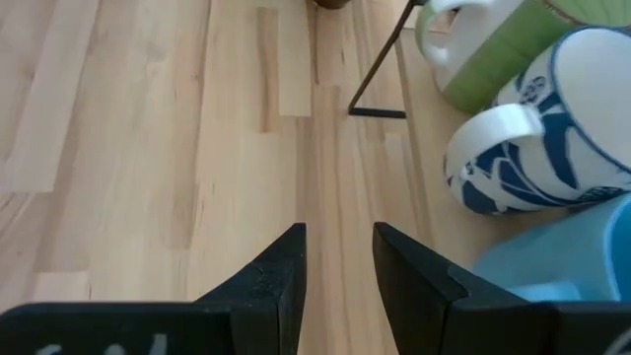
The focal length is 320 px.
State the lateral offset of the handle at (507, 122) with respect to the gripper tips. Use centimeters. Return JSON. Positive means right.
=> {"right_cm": 7.9}
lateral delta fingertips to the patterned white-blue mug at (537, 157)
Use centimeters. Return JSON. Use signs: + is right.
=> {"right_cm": 10.0}
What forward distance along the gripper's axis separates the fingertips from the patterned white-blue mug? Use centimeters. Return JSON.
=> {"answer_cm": 5.5}
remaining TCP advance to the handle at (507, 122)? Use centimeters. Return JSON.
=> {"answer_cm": 5.2}
